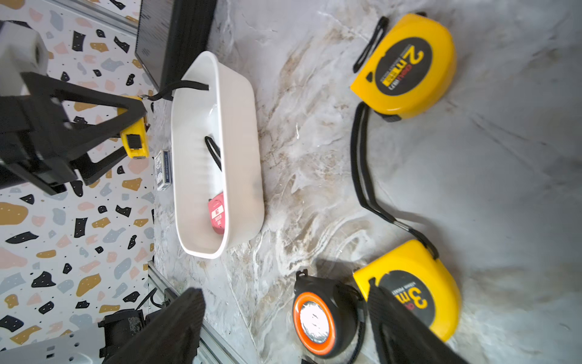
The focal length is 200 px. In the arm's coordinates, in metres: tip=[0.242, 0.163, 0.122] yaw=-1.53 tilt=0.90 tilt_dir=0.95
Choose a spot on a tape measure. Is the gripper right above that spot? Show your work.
Tape measure: at (405, 77)
Going straight down, the gripper lands at: (379, 250)
Offset right in the image ~ 0.030 m
Offset up in the image ~ 0.116 m
Image right, in the arm's axes = (cos(yaw), sin(yaw)) = (cos(-1.53), sin(-1.53)) = (0.041, -0.999)
Image up, in the arm's axes = (-sin(yaw), cos(yaw)) = (0.999, 0.041)
Move = offset right * image right + offset up * image up = 0.030 * (0.041, -0.999) + 0.116 * (0.999, 0.041) = (0.117, -0.025) m
New position = tip + move = (0.242, 0.163) + (0.117, -0.025) = (0.359, 0.138) m
Distance to move = sqrt(0.117**2 + (-0.025)**2) = 0.120 m
Lined up (within 0.02 m)? 0.120 >= 0.02, so no
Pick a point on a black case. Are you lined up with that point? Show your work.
Black case: at (174, 21)
Going straight down, the gripper lands at: (379, 250)
Offset right in the image ~ -0.305 m
Offset up in the image ~ 0.311 m
Image right, in the arm's axes = (cos(yaw), sin(yaw)) = (cos(-1.53), sin(-1.53)) = (0.041, -0.999)
Image up, in the arm's axes = (-sin(yaw), cos(yaw)) = (0.999, 0.041)
Move = offset right * image right + offset up * image up = -0.305 * (0.041, -0.999) + 0.311 * (0.999, 0.041) = (0.298, 0.317) m
New position = tip + move = (0.242, 0.163) + (0.298, 0.317) = (0.540, 0.480) m
Distance to move = sqrt(0.298**2 + 0.317**2) = 0.435 m
Lined up (within 0.02 m)? 0.435 >= 0.02, so no
